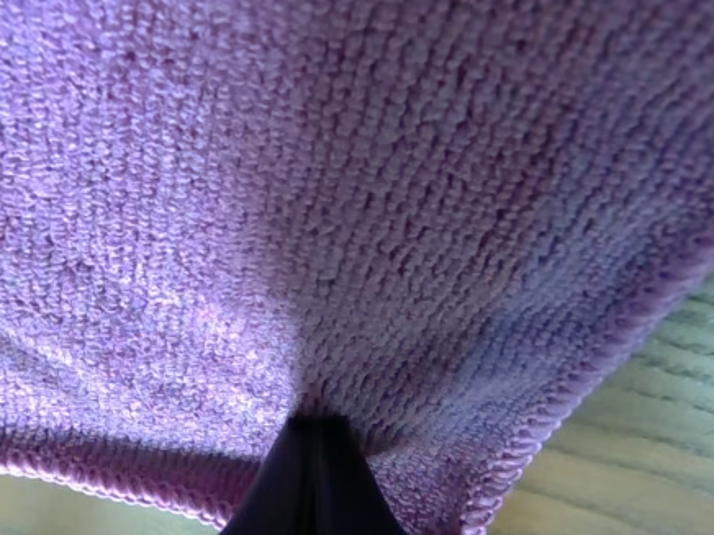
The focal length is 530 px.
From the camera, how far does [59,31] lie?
58 millimetres

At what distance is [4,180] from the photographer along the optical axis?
0.228 feet

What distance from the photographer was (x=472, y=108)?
6.2 centimetres

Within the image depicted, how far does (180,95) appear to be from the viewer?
0.062 metres

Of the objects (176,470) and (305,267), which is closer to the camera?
(305,267)

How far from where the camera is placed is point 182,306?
81 mm

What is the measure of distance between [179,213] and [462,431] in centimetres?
6.0

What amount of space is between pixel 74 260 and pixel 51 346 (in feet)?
0.065

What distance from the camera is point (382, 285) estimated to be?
3.04 inches

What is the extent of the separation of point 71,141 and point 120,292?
0.080ft

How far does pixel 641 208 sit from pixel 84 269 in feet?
0.254

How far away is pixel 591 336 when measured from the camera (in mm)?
80

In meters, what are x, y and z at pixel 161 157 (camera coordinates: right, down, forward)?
(-0.026, -0.014, 0.067)

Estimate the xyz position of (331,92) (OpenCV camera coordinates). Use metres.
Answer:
(-0.003, -0.020, 0.061)

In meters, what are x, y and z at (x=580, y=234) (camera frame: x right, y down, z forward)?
(0.029, -0.004, 0.071)

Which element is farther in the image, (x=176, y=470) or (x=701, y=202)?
(x=176, y=470)

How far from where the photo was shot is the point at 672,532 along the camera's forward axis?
11.2cm

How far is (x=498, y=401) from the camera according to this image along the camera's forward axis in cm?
8.9

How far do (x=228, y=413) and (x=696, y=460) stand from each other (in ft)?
0.269

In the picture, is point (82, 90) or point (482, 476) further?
point (482, 476)

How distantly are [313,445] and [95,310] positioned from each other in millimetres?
40
